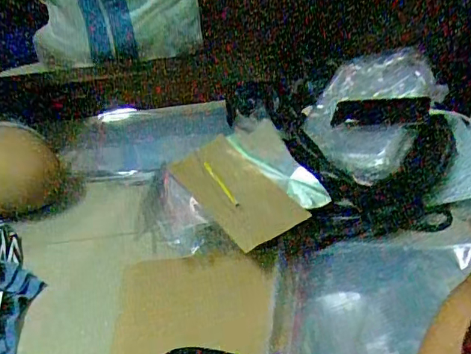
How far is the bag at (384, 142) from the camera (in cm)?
85.2
